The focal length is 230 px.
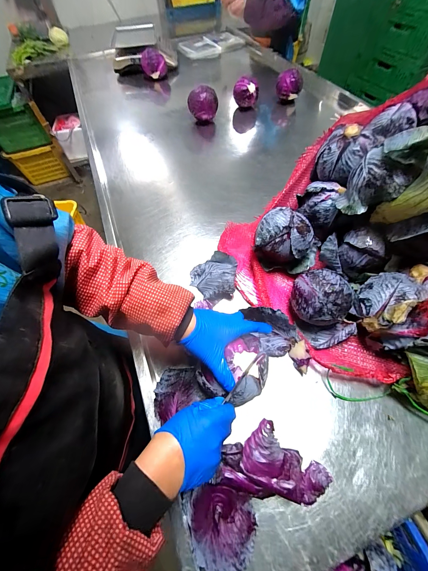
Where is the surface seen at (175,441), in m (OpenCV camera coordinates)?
(-0.046, 0.187, 0.278)

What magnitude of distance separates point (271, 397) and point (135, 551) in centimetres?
29.8

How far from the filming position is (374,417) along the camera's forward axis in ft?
1.318

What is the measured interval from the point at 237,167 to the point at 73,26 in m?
2.245

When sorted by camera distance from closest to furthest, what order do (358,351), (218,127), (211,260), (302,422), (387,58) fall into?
1. (302,422)
2. (358,351)
3. (211,260)
4. (218,127)
5. (387,58)

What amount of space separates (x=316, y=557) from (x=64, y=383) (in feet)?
1.339

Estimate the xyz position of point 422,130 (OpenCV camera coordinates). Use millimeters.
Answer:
(329, -244, 356)

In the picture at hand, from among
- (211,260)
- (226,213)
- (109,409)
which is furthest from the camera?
(226,213)

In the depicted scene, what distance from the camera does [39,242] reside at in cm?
21.8

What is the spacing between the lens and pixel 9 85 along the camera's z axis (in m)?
1.683

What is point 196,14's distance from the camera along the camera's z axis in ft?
6.085

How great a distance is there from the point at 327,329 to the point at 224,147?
78.5cm

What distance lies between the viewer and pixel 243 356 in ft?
1.179

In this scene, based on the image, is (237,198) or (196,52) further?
(196,52)

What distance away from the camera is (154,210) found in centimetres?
71.0

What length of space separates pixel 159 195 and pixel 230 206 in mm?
241

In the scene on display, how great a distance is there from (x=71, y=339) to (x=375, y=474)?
1.587ft

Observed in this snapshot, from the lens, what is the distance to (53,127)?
178.5 centimetres

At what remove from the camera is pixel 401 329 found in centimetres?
39.4

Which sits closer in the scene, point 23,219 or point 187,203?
point 23,219

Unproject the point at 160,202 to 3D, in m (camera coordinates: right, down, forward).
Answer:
(-0.172, -0.268, 0.731)

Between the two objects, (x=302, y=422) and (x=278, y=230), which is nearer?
(x=302, y=422)

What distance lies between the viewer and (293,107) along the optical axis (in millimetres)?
1006
